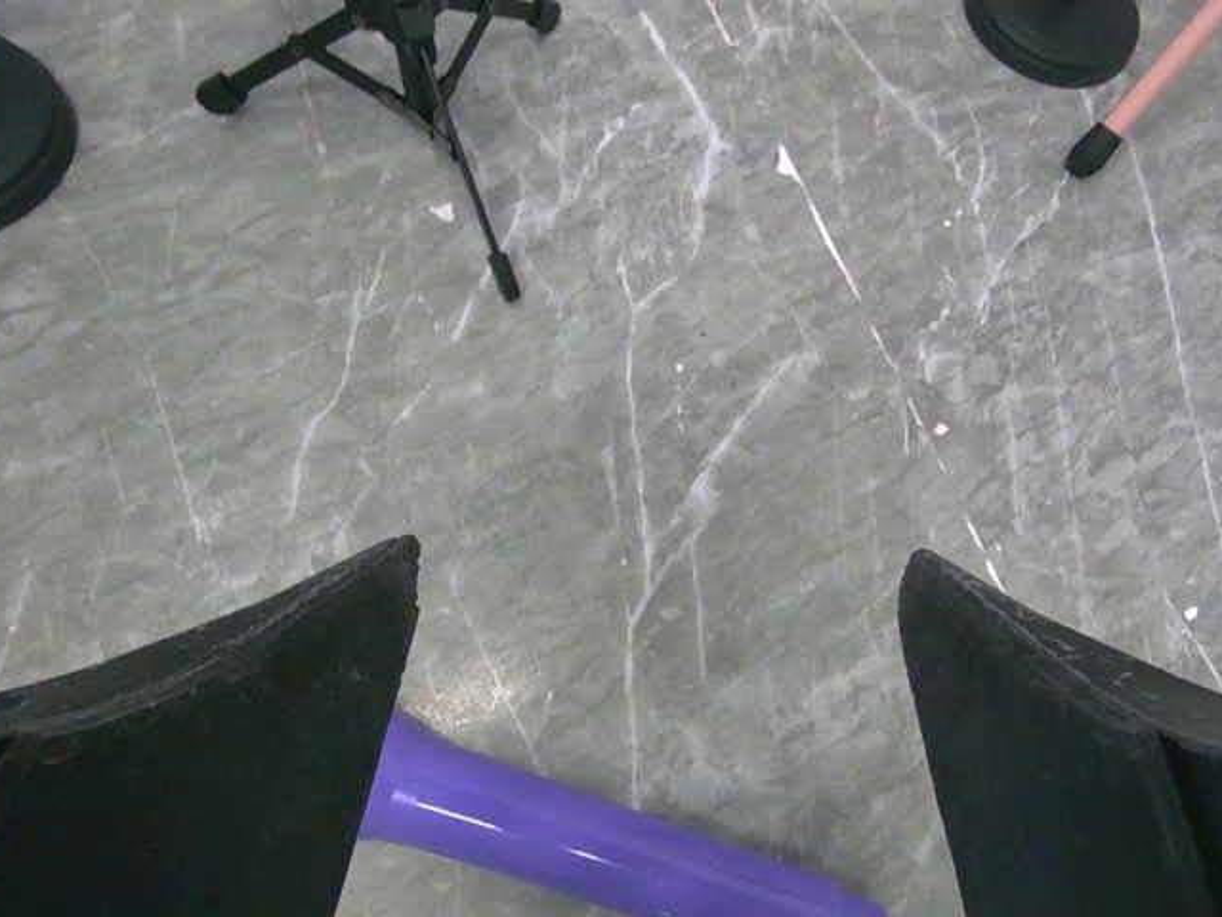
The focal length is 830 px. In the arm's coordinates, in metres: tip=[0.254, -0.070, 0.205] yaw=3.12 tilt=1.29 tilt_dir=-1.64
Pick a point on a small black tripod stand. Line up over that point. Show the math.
Small black tripod stand: at (218, 90)
Spot straight below the gripper: (602, 697)
Error right in the image: about -0.194 m
Error up in the image: about 0.265 m
Image right, in the arm's axes = (cos(yaw), sin(yaw)) = (cos(3.12), sin(3.12)) = (-1.000, 0.022)
Image up, in the arm's axes = (-sin(yaw), cos(yaw)) = (-0.022, -1.000)
Move = error right * image right + error up * image up = -0.194 * (-1.000, 0.022) + 0.265 * (-0.022, -1.000) = (0.188, -0.269) m
New position = tip + move = (0.254, -0.070) + (0.188, -0.269) = (0.442, -0.339) m
Length of the move = sqrt(0.188^2 + (-0.269)^2) = 0.328 m
Lined up already (within 0.02 m)? 0.328 >= 0.02, so no
